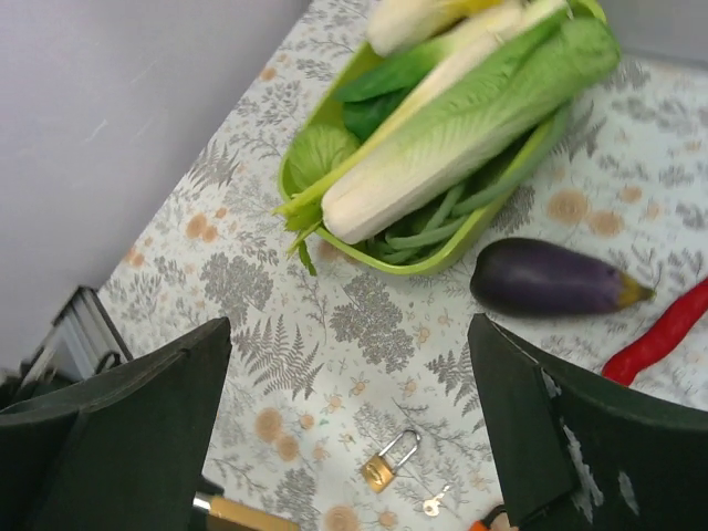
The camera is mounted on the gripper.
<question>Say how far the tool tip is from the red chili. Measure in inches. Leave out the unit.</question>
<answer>13.3</answer>
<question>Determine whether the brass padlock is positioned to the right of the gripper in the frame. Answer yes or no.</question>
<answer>Yes</answer>
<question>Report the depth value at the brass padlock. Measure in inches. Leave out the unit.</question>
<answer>17.6</answer>
